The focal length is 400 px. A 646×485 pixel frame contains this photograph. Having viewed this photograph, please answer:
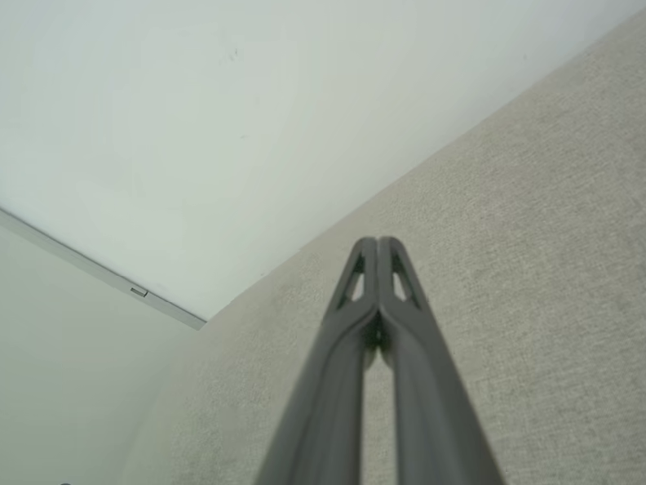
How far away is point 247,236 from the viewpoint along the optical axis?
34.04 inches

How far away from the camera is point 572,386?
0.604ft

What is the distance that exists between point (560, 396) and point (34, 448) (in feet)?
3.360

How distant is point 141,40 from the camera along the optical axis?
63.1 centimetres

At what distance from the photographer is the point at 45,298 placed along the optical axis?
960mm

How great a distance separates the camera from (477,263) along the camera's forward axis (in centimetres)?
27.9

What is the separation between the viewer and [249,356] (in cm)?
49.1

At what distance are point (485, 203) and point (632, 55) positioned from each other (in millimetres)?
172

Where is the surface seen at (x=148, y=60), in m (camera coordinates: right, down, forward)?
(-0.272, -0.287, 0.649)

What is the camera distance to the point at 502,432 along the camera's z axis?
200 mm

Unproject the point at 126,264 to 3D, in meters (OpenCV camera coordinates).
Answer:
(-0.462, 0.051, 1.012)

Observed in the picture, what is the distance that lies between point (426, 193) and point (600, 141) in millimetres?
176

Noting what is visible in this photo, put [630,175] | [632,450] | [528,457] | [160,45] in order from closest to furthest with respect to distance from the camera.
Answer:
[632,450]
[528,457]
[630,175]
[160,45]

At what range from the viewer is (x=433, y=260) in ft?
1.057

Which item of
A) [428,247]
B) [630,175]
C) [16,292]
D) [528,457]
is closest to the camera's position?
[528,457]

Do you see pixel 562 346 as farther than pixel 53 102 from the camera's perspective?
No

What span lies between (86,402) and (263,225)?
55.4 cm

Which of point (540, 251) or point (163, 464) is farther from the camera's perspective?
point (163, 464)

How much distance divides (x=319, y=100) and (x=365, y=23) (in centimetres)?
13.7

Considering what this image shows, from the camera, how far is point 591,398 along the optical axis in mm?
175

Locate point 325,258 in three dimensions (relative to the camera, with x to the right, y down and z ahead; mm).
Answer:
(5, 19, 504)

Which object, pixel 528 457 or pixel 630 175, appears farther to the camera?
pixel 630 175

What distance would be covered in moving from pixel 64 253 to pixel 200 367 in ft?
2.013
